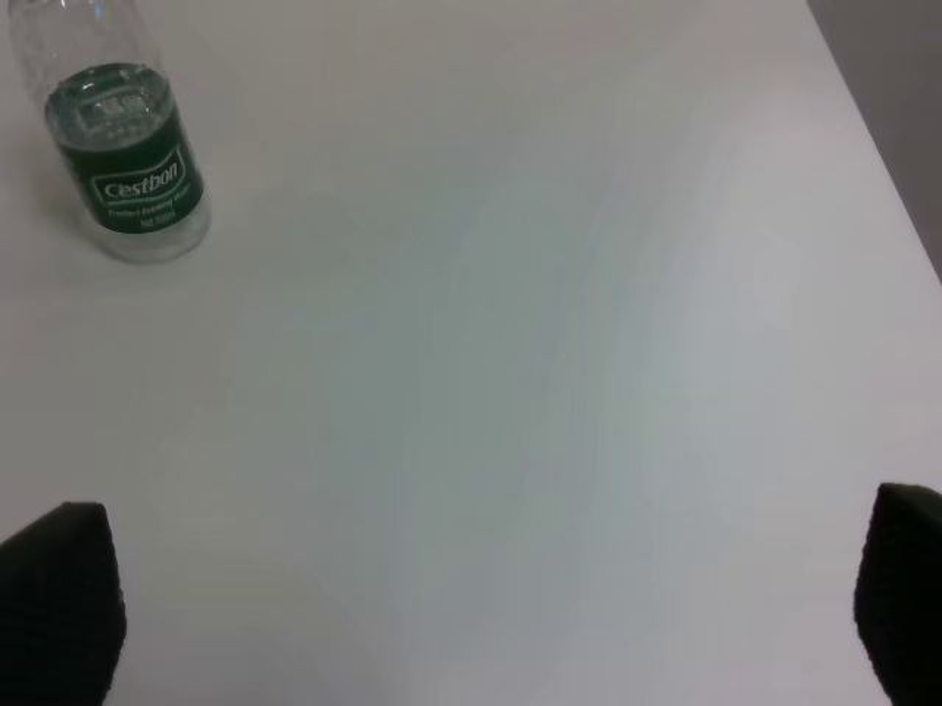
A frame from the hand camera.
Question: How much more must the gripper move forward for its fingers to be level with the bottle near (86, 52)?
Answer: 0.249 metres

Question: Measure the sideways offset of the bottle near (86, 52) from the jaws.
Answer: 0.144 metres to the left

